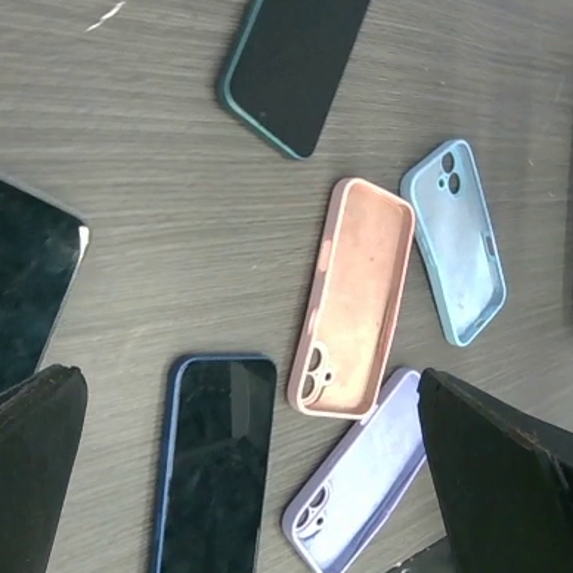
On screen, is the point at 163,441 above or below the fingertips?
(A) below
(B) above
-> (A) below
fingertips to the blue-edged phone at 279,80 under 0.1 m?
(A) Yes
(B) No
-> (B) No
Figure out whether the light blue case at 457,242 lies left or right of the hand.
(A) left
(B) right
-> (B) right
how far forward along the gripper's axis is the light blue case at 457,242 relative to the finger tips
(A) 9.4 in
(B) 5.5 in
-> (A) 9.4 in
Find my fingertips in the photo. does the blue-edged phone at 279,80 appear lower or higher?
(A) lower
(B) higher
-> (B) higher
